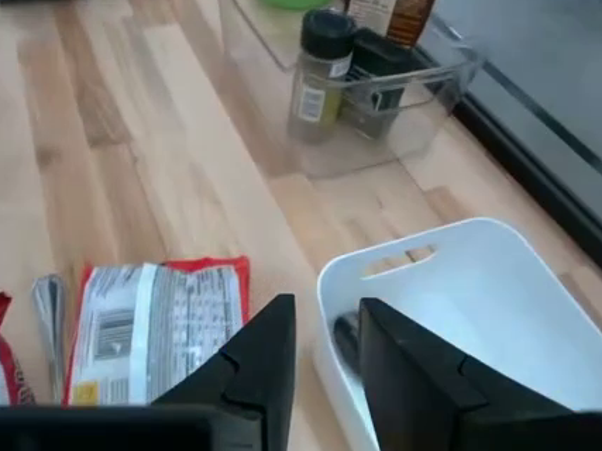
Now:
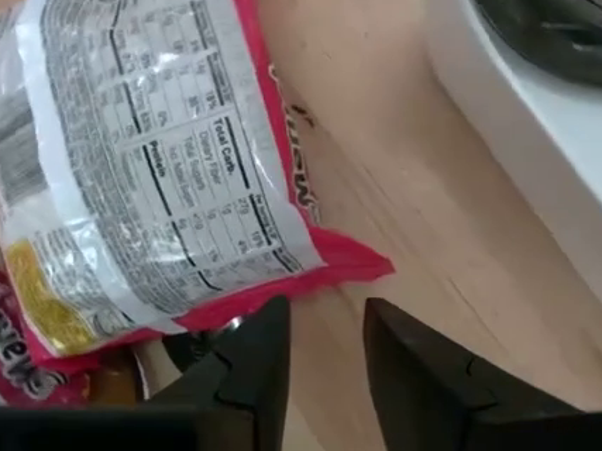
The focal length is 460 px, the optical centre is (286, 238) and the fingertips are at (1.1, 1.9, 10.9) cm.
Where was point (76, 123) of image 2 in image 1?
[157, 333]
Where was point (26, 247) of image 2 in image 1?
[93, 384]
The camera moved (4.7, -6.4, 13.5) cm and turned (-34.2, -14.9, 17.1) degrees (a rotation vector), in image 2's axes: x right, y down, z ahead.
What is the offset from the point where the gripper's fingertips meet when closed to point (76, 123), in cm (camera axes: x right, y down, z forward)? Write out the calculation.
Same point in image 1: (157, 333)
Lens distortion: small
With the camera's turn undone = (157, 333) rotated by (34.2, 14.9, -17.1) degrees = (270, 68)
Parallax in x = 270 − 76 = 194 px
Pixels from centre = 270 − 286 = -16 px
Depth = (focal length × move right − pixels from centre × move ahead) ÷ parallax = (460 × 4.7 − (-16) × 13.5) ÷ 194 = (2162 − (-216)) ÷ 194 = 2378 ÷ 194 = 12.3 cm
Right of the camera = (x − centre x) × depth ÷ focal length = (76 − 286) × 12.3 ÷ 460 = -5.6 cm
Down from the camera = (y − centre y) × depth ÷ focal length = (123 − 238) × 12.3 ÷ 460 = -3.1 cm
Offset = (right, down, depth) − fingertips = (-5.6, -3.1, 12.3) − (1.1, 1.9, 10.9) = (-6.7, -5.0, 1.4) cm
Between the fingers? no
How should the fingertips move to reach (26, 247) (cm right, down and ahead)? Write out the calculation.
Same point in image 1: (93, 384)
Lens distortion: small
With the camera's turn undone = (93, 384) rotated by (34.2, 14.9, -17.1) degrees = (234, 132)
Parallax in x = 234 − 26 = 208 px
Pixels from centre = 234 − 286 = -52 px
Depth = (focal length × move right − pixels from centre × move ahead) ÷ parallax = (460 × 4.7 − (-52) × 13.5) ÷ 208 = (2162 − (-702)) ÷ 208 = 2864 ÷ 208 = 13.8 cm
Right of the camera = (x − centre x) × depth ÷ focal length = (26 − 286) × 13.8 ÷ 460 = -7.8 cm
Down from the camera = (y − centre y) × depth ÷ focal length = (247 − 238) × 13.8 ÷ 460 = 0.3 cm
Offset = (right, down, depth) − fingertips = (-7.8, 0.3, 13.8) − (1.1, 1.9, 10.9) = (-8.9, -1.6, 2.9) cm
Between the fingers? no
